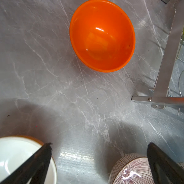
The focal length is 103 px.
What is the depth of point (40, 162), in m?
0.076
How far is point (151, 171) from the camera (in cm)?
9.1
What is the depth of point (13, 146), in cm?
16.1
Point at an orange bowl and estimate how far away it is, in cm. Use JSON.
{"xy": [101, 35], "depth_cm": 19.7}
